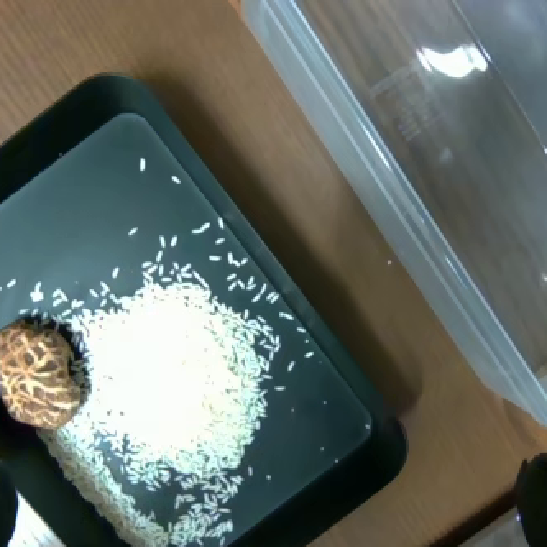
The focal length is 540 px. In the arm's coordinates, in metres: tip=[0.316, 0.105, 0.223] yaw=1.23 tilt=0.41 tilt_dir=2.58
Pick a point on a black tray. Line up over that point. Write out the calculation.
Black tray: pixel (25, 229)
Spot straight below the gripper: (230, 331)
Gap right in the image ≈ -0.121 m
Gap up in the image ≈ 0.060 m
Image right, in the arm's axes = (cos(yaw), sin(yaw)) = (cos(1.23), sin(1.23)) = (0.334, 0.942)
Image up, in the arm's axes = (-sin(yaw), cos(yaw)) = (-0.942, 0.334)
Move = gap right × image right + gap up × image up = -0.121 × (0.334, 0.942) + 0.060 × (-0.942, 0.334) = (-0.097, -0.094) m
Target = tip + move = (0.316, 0.105) + (-0.097, -0.094) = (0.219, 0.011) m
Distance to move = √((-0.097)² + (-0.094)²) = 0.135 m
Lined up before the move (within 0.02 m)? 0.135 ≥ 0.02, so no
